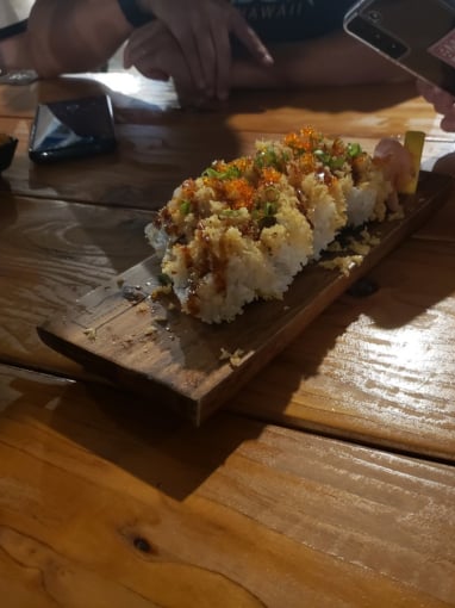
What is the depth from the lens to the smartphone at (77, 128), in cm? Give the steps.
Opposite edges: (29, 136), (114, 122)
True size across the view ≈ 9.1 cm
Apparent size = √((114 − 29)² + (136 − 122)²) = 86 px
Focal length ≈ 610 px
Distance from the camera = focal length × true size ÷ apparent size = 610 × 9.1 ÷ 86 = 64.5 cm
